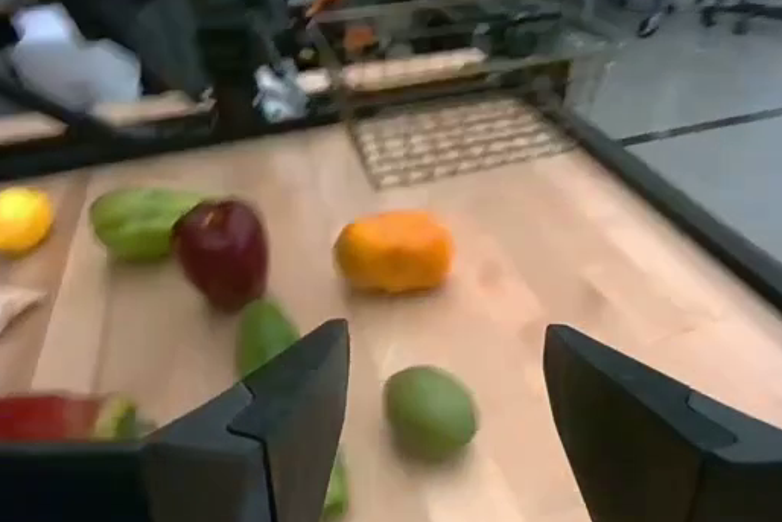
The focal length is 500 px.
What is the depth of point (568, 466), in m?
0.289
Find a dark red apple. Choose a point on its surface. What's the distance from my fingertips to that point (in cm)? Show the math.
Where the fingertips would meet: pixel (455, 341), depth ~ 10.9 cm
Dark red apple: pixel (218, 232), depth ~ 34.6 cm
Forward = object depth - fingertip depth = 34.6 - 10.9 = 23.7 cm
Right of the fingertips ~ -14.3 cm
Down from the fingertips ~ -3.6 cm
Straight-line distance = sqrt(forward**2 + right**2 + down**2) = sqrt(23.7**2 + (-14.3)**2 + (-3.6)**2) = 27.9 cm
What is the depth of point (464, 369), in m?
0.343
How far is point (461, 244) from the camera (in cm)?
44.4
